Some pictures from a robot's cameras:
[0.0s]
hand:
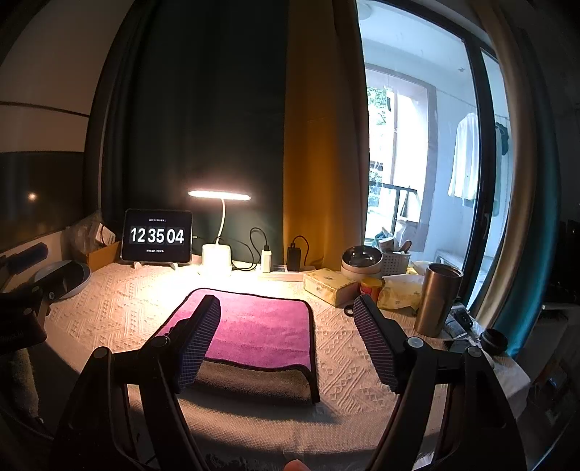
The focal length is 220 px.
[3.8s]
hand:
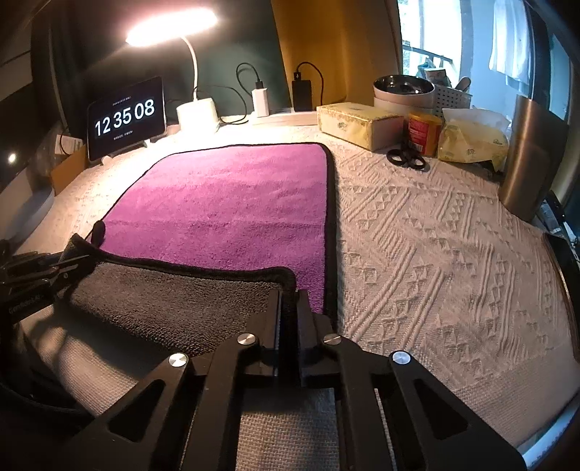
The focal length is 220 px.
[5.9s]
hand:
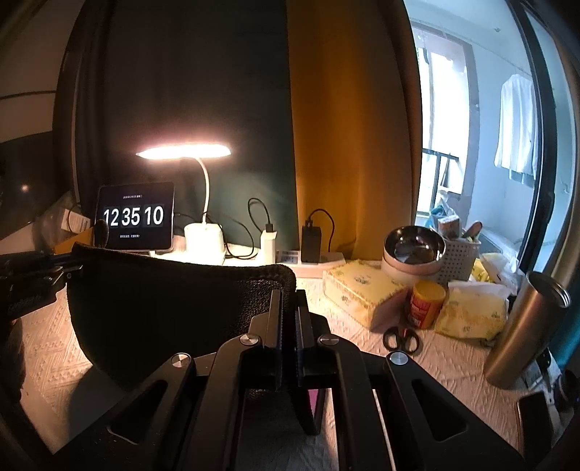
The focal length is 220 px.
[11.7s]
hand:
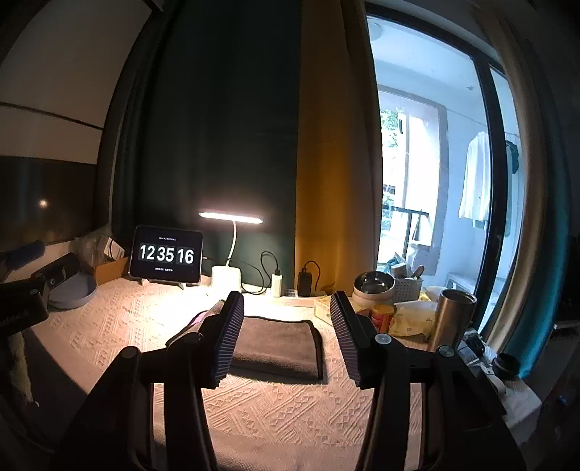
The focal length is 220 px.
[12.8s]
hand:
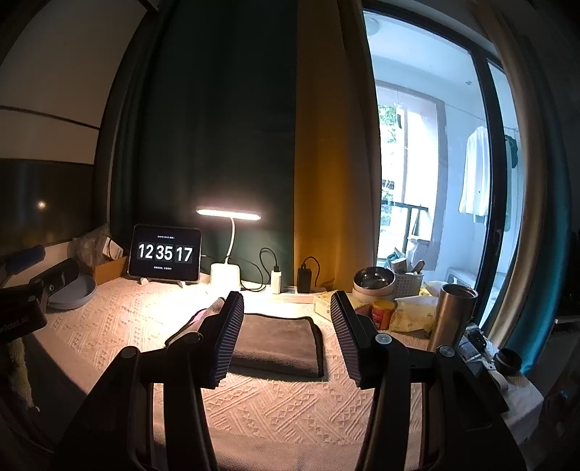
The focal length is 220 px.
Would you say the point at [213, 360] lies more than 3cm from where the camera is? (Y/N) Y
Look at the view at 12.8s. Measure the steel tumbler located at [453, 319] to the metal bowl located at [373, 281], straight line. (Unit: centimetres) Around 28.8cm
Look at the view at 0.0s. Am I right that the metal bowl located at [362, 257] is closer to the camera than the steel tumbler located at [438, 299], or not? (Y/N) N
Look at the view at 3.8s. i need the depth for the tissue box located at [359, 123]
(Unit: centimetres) Around 28.6cm
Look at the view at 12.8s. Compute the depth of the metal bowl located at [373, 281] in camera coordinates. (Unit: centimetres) Around 60.2cm
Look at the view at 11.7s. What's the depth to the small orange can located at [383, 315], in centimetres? Around 48.7cm
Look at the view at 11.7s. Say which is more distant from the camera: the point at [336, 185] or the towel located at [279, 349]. The point at [336, 185]
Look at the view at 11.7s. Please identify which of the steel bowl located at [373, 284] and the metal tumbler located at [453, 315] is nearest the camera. The metal tumbler
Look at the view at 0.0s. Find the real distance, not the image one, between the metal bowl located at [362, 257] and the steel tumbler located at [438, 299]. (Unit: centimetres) Around 29.0cm
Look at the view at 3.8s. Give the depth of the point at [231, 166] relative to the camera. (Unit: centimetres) Around 28.6cm
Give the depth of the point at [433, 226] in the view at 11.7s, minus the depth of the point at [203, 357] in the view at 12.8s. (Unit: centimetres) 198.1cm
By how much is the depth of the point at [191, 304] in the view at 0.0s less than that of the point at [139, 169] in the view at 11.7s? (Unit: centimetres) 21.1cm
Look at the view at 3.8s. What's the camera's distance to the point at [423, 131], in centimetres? Around 26.5cm
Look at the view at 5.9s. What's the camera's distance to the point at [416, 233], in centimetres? Around 38.6cm
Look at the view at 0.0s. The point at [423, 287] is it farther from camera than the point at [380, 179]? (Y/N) N
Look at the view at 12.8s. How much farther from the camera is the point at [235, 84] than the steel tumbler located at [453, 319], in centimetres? Around 26.7cm
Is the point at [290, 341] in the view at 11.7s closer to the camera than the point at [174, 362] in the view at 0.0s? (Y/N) N
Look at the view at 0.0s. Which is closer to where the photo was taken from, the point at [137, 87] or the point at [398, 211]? The point at [137, 87]
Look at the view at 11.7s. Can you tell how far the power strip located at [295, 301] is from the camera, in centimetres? Around 63.9cm
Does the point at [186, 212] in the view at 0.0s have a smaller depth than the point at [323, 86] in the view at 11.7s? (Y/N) N
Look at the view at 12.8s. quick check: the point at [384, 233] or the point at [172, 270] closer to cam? The point at [172, 270]
